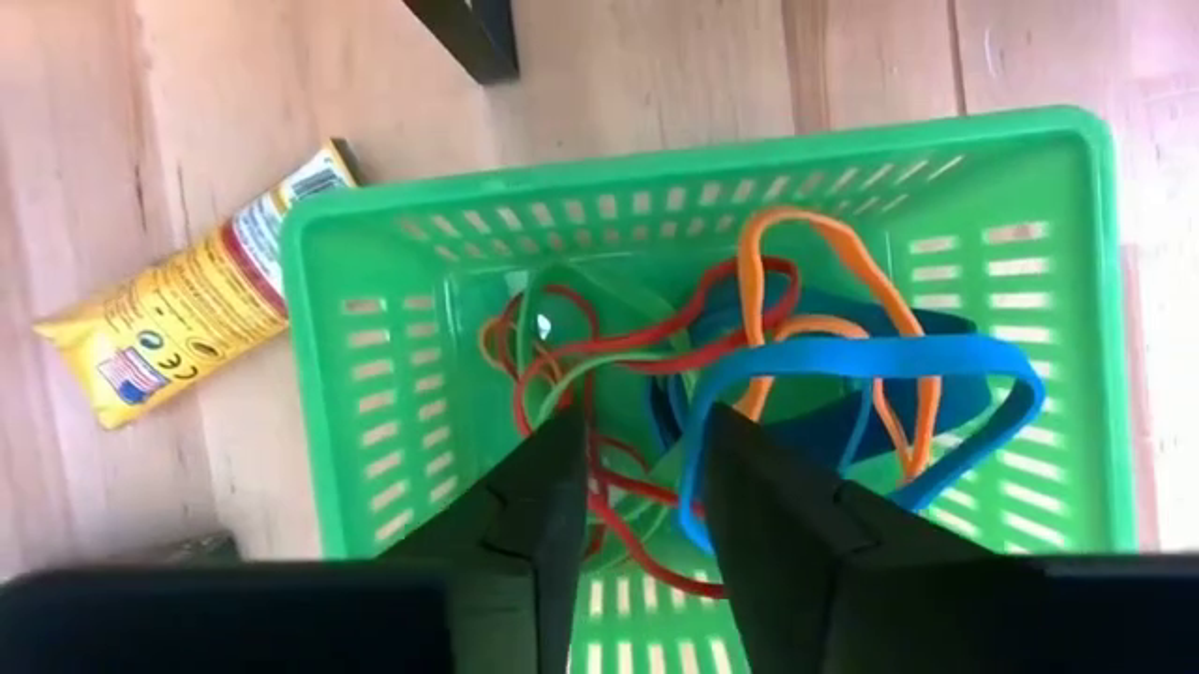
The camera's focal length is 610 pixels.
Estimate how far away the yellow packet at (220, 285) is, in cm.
15.2
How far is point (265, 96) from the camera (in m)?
0.17
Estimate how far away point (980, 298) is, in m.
0.14
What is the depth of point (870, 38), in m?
0.16
